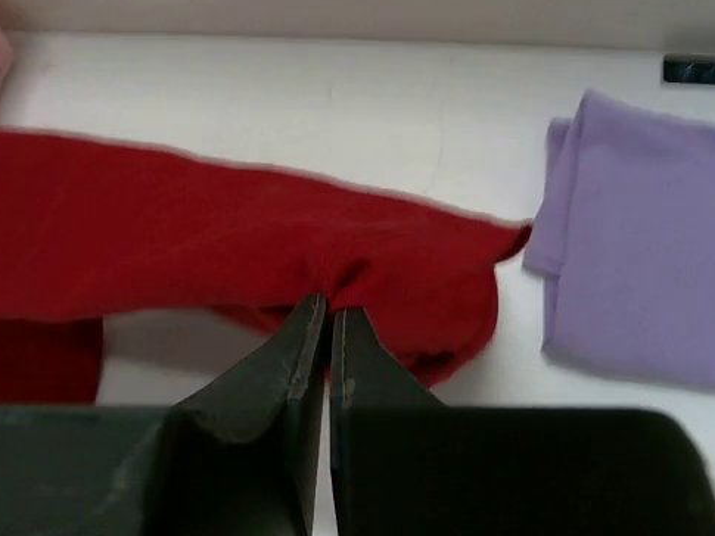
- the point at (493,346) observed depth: 502 mm.
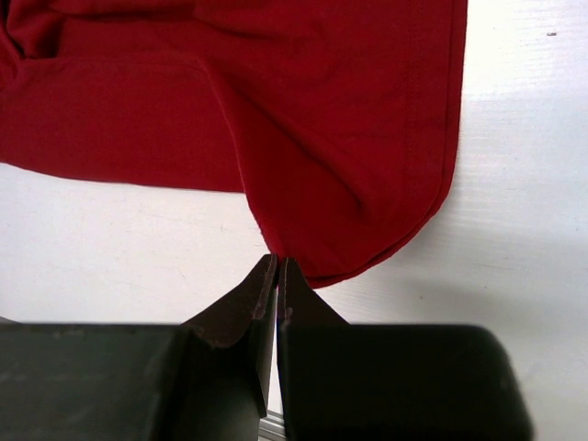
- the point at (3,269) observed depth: 457 mm.
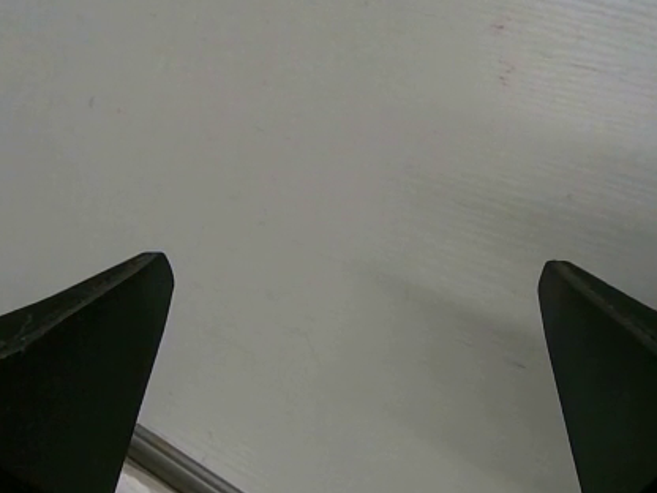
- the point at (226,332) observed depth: 376 mm.
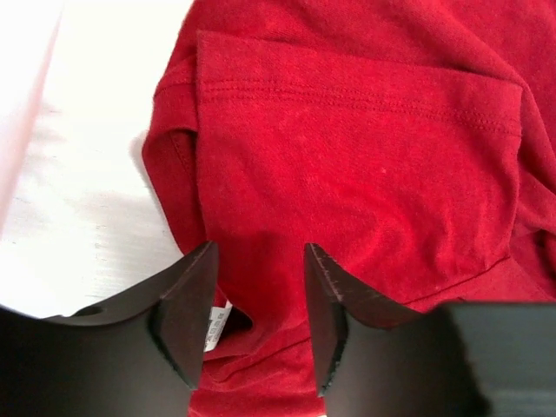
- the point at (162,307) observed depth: 81 mm.
